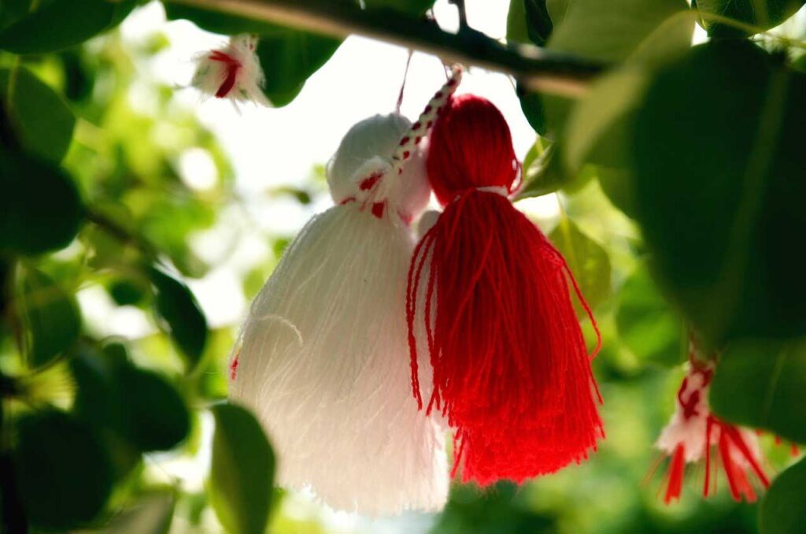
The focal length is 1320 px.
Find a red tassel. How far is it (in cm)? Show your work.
Location: (497, 311)
Edge pixels: (456, 98), (530, 476)
Apparent span = √((530 − 456)² + (476 − 98)²) = 385 px
Real span ≈ 9.2 cm
Depth = focal length × real span ÷ apparent span = 1320 × 9.2 ÷ 385 = 31.5 cm
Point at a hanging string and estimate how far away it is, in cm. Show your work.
Location: (426, 119)
Edge pixels: (393, 168), (461, 66)
Apparent span = √((461 − 393)² + (168 − 66)²) = 123 px
Real span ≈ 3.0 cm
Depth = focal length × real span ÷ apparent span = 1320 × 3.0 ÷ 123 = 32.2 cm
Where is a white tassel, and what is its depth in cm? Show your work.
Location: (346, 340)
Edge pixels: (343, 508), (356, 124)
Apparent span = √((356 − 343)² + (508 − 124)²) = 384 px
Real span ≈ 9.4 cm
Depth = focal length × real span ÷ apparent span = 1320 × 9.4 ÷ 384 = 32.3 cm
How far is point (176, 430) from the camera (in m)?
0.25
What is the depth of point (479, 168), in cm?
32.8
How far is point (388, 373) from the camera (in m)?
0.32
